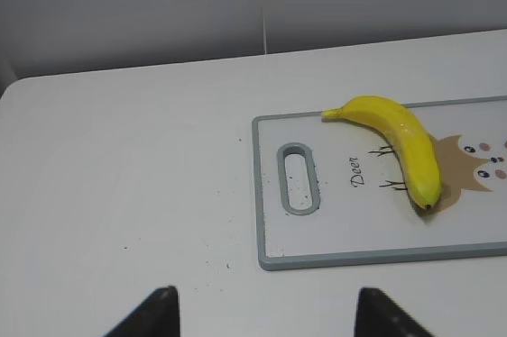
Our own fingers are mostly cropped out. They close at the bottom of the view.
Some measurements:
what's the side-to-side gap from the fingers to the board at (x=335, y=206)
In centimeters, please.
=> right 7.3
How far do I shift left or right to line up with the banana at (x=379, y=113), in centimeters?
=> right 13.1
would 27 centimeters of forward travel leave the gripper short of the banana
=> Yes
